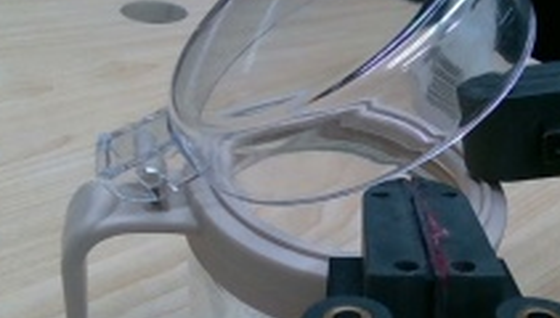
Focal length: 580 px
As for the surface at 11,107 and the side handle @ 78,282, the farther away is the surface at 11,107.
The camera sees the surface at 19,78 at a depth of 36.0 cm.
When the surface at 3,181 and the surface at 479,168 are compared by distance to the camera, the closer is the surface at 479,168.
